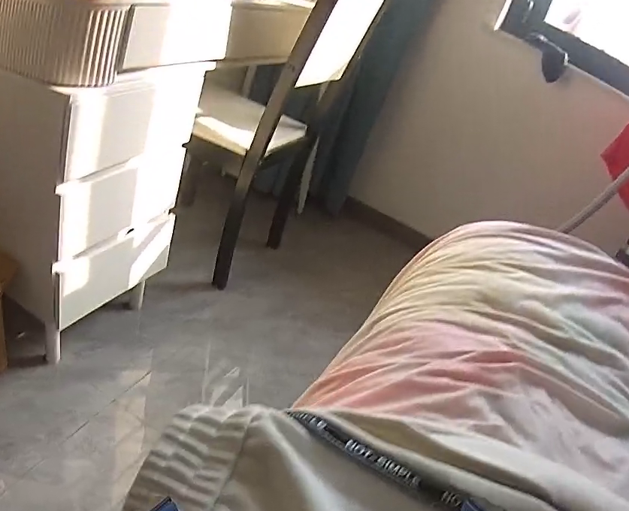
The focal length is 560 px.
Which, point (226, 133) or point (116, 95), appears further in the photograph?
point (226, 133)

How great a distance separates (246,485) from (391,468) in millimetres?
76

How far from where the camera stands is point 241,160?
142.0 centimetres

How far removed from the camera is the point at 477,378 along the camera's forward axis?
17.94 inches

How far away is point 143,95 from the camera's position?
40.22 inches

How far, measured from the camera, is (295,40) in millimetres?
1382

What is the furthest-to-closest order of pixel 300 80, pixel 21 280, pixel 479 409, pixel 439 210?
pixel 439 210, pixel 300 80, pixel 21 280, pixel 479 409

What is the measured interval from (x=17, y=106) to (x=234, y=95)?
0.81m

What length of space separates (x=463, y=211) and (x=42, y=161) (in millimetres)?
1456

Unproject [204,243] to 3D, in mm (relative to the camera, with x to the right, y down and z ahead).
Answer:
(-343, -42, 1759)

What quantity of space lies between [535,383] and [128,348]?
3.419ft

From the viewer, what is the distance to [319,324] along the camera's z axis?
1.58 meters

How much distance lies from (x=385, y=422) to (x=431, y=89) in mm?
1783

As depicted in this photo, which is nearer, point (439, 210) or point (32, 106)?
point (32, 106)

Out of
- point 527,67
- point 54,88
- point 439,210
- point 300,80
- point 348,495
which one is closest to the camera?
point 348,495

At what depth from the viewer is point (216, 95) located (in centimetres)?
163.5

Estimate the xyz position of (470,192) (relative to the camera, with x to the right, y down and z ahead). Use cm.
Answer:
(54.8, -23.8, 195.3)

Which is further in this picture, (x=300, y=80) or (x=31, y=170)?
(x=300, y=80)

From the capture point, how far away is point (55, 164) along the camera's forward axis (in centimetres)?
93.9

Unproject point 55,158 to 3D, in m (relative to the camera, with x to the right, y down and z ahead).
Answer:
(-0.459, -0.190, 0.933)

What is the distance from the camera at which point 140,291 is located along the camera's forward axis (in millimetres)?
1404

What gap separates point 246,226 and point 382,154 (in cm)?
57.6

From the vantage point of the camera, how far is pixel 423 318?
570mm
